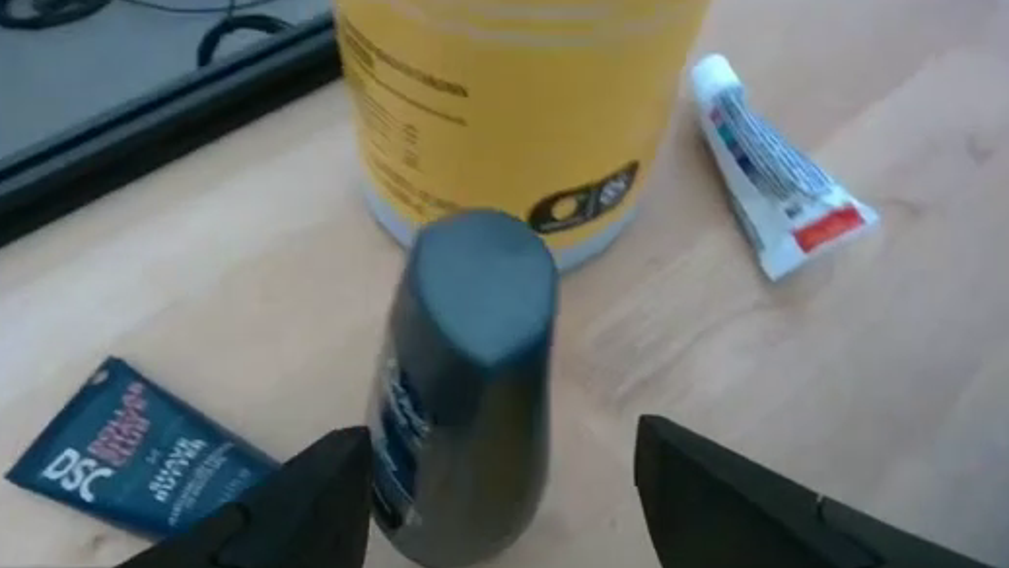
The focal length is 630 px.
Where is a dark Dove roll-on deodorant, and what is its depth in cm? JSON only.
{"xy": [461, 391], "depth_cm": 10.0}
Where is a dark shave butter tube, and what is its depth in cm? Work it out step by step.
Location: (133, 458)
Opposite edges: (110, 519), (185, 404)
Apparent span = √((185 − 110)² + (519 − 404)²) = 137 px
True span ≈ 3.6 cm
Distance = focal length × true span ÷ apparent span = 630 × 3.6 ÷ 137 = 16.6 cm
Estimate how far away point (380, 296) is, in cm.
21.7
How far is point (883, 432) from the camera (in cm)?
19.0
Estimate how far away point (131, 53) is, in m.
1.65
